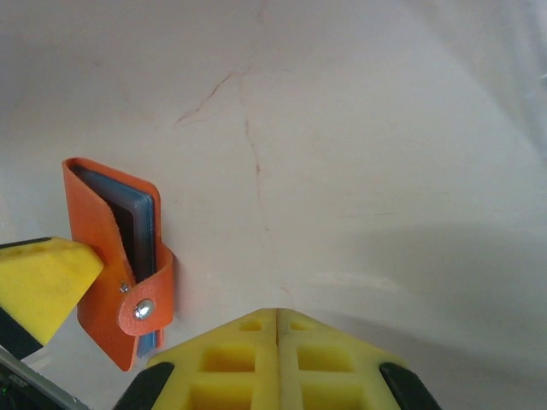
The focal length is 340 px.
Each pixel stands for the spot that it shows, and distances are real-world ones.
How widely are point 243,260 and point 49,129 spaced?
16.1 cm

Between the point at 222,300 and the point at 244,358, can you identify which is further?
the point at 222,300

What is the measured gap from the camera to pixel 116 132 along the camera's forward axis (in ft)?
0.554

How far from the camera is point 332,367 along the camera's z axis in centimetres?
7.4

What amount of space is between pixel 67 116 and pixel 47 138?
1.36 inches

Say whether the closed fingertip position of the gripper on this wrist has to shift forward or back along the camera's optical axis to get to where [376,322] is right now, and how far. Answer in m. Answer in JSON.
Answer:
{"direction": "forward", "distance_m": 0.018}

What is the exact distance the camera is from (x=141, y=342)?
179 mm

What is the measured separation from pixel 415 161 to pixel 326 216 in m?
0.034

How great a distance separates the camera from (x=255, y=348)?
0.070m

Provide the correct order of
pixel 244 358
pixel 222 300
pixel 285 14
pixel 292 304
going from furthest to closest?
pixel 222 300, pixel 292 304, pixel 285 14, pixel 244 358

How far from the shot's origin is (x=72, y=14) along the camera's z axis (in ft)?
0.547

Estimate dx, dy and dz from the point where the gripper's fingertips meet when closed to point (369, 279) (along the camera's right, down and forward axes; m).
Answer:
(0.030, -0.009, 0.015)

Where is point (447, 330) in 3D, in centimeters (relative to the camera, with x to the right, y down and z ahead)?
(5.2, 3.7, 9.9)

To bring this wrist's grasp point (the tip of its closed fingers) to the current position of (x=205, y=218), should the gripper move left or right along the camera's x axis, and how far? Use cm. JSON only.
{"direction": "left", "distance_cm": 3.0}

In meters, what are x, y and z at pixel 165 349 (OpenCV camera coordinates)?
(-0.061, 0.083, 0.192)

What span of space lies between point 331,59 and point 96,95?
0.428ft

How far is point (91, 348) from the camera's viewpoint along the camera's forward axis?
0.256m

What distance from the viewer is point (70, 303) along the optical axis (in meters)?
0.177

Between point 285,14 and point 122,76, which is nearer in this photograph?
point 285,14

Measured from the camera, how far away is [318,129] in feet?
0.350

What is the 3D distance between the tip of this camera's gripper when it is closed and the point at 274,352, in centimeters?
2.7

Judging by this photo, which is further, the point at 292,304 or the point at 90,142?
the point at 90,142

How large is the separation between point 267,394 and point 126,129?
14.6cm

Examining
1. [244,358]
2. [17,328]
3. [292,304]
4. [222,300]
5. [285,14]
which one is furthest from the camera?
[17,328]

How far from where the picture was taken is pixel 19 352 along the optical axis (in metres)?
0.180

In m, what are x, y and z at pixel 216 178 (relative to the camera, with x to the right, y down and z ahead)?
(-0.022, -0.011, 0.137)
